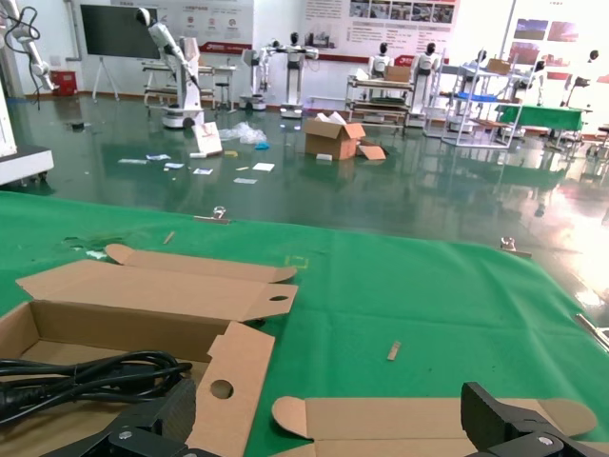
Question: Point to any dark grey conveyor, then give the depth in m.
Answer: no dark grey conveyor visible

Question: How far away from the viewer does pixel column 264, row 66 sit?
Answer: ~6.01 meters

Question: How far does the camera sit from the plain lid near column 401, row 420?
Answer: ~0.36 meters

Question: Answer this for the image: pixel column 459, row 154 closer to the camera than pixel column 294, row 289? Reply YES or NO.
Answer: NO

